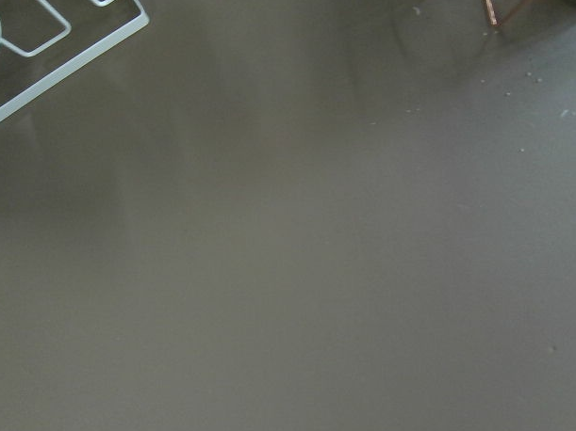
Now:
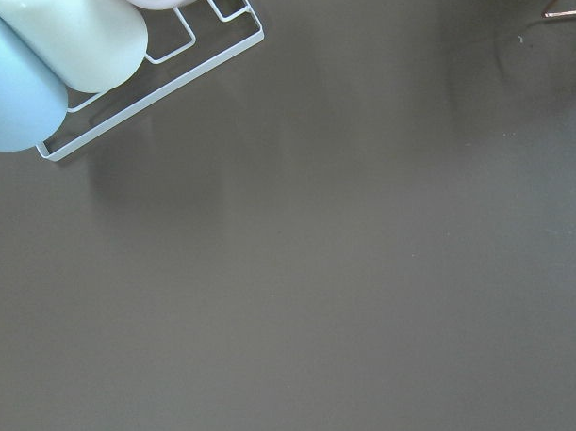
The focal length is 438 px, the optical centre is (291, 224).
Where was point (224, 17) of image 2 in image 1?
[100, 1]
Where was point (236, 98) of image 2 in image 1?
[124, 89]
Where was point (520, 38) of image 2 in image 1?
[417, 10]
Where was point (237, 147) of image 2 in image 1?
[129, 142]
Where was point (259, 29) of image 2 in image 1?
[141, 12]
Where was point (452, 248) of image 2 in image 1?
[364, 232]
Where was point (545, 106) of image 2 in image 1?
[446, 79]
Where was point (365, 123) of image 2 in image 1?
[266, 108]
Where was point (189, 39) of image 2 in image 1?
[63, 28]
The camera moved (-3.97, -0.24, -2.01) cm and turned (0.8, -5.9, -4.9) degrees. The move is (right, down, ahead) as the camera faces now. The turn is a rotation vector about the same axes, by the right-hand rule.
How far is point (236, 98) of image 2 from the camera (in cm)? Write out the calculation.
In image 1: (124, 89)
Lens distortion: small
With the camera's turn undone = (124, 89) rotated by (-0.8, 5.9, 4.9) degrees = (186, 88)
Shift in x = 186 - 236 = -50 px
Pixels from centre = 186 - 291 = -105 px
Depth = (focal length * move right - pixels from centre * move ahead) / shift = (438 * (-3.97) - (-105) * (-2.01)) / (-50) = (-1738.86 - 211.05) / (-50) = -1949.91 / (-50) = 39.0 cm
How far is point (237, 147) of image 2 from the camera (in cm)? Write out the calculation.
In image 1: (129, 142)
Lens distortion: small
With the camera's turn undone = (129, 142) rotated by (-0.8, 5.9, 4.9) degrees = (186, 140)
Shift in x = 186 - 237 = -51 px
Pixels from centre = 186 - 291 = -105 px
Depth = (focal length * move right - pixels from centre * move ahead) / shift = (438 * (-3.97) - (-105) * (-2.01)) / (-51) = (-1738.86 - 211.05) / (-51) = -1949.91 / (-51) = 38.2 cm
